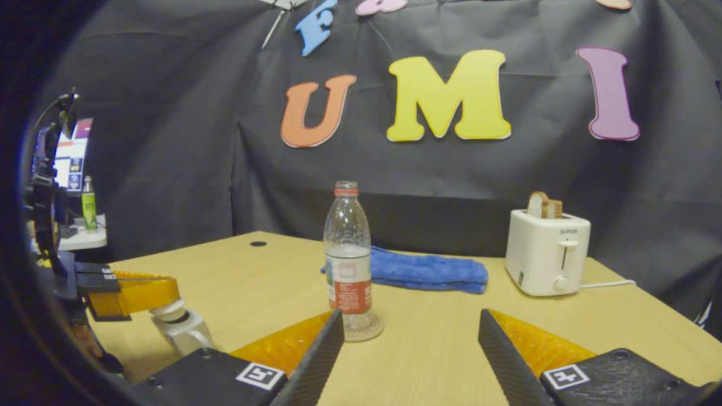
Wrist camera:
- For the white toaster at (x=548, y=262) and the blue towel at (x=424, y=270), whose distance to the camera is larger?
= blue towel
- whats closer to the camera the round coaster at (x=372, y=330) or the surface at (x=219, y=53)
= round coaster at (x=372, y=330)
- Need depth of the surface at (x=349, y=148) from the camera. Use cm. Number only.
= 87.2
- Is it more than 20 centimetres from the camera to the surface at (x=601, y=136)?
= Yes.
